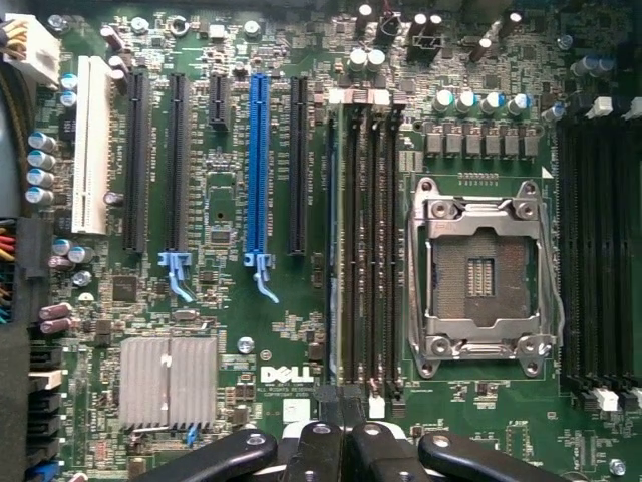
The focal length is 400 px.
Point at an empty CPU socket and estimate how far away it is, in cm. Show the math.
Pixel: (480, 272)
Opposite edges: (479, 196), (481, 360)
Apparent span = √((481 - 479)² + (360 - 196)²) = 164 px
Physical span ≈ 8.5 cm
Distance = focal length × physical span / apparent span = 400 × 8.5 / 164 = 20.7 cm
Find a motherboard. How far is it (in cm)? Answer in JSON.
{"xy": [232, 332], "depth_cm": 20.2}
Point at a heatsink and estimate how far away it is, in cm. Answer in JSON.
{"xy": [168, 382], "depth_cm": 19.2}
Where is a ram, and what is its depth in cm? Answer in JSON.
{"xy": [334, 252], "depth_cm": 19.0}
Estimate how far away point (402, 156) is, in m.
0.211
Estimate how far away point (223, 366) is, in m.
0.201
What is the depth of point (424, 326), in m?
0.203
